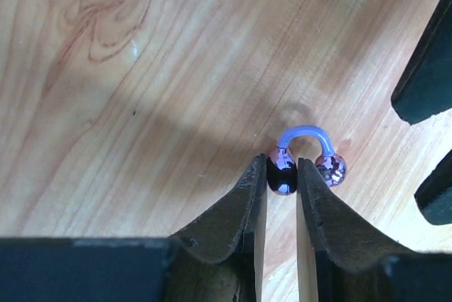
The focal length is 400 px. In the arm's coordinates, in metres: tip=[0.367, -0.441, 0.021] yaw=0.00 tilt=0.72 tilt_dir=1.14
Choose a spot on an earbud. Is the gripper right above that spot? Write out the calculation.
Earbud: at (331, 163)
Where the gripper would land: (276, 160)
Error right in the picture ≈ 0.016 m
Error up in the picture ≈ 0.002 m
Picture right, in the arm's axes = (cos(yaw), sin(yaw)) = (cos(0.00), sin(0.00)) = (1.000, 0.000)
Picture up, in the arm's axes = (-sin(yaw), cos(yaw)) = (0.000, 1.000)
Move = error right × picture right + error up × picture up = 0.016 × (1.000, 0.000) + 0.002 × (0.000, 1.000) = (0.016, 0.002) m
Target = tip + move = (0.367, -0.441) + (0.016, 0.002) = (0.383, -0.439) m
Distance to move = √(0.016² + 0.002²) = 0.016 m
Lined up (within 0.02 m)? 0.016 < 0.02, so yes
